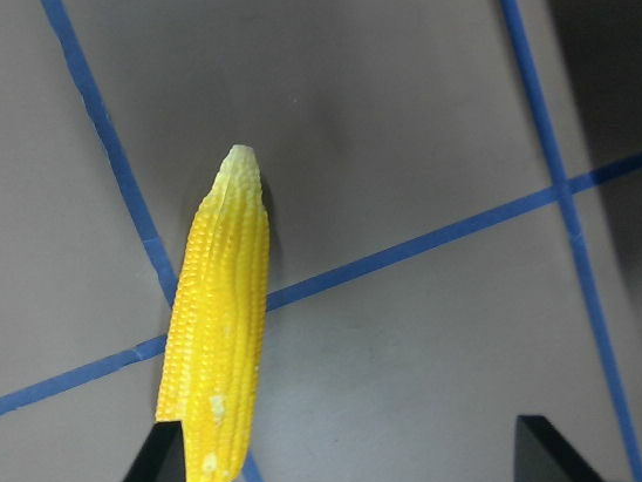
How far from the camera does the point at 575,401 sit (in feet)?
1.109

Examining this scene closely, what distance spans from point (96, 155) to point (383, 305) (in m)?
0.172

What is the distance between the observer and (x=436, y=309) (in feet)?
1.029

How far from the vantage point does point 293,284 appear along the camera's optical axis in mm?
297

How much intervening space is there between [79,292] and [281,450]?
14.3 cm

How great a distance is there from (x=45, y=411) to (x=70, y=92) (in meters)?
0.166

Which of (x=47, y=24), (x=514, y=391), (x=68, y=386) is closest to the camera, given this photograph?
(x=47, y=24)

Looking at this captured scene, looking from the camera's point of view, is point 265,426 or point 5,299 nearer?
point 5,299

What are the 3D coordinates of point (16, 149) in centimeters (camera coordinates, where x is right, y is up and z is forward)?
(-15.0, 4.5, 26.3)

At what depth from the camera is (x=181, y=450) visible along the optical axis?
140 millimetres

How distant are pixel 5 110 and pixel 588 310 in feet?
1.110

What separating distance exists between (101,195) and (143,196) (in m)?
0.021

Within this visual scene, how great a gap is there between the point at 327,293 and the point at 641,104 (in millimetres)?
210

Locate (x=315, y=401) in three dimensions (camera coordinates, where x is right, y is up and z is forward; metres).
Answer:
(-0.003, -0.091, 0.310)

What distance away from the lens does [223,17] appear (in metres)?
0.271

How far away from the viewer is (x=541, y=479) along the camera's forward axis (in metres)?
0.131

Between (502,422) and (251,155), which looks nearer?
(251,155)

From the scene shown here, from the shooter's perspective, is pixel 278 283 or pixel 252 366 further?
pixel 278 283

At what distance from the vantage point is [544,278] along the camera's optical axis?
322 mm

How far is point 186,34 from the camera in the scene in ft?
0.883

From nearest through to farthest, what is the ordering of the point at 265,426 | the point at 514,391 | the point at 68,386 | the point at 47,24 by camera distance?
the point at 47,24 → the point at 68,386 → the point at 265,426 → the point at 514,391

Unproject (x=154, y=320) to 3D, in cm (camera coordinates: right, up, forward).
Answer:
(-8.9, -4.2, 28.7)

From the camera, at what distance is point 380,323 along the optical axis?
0.309m
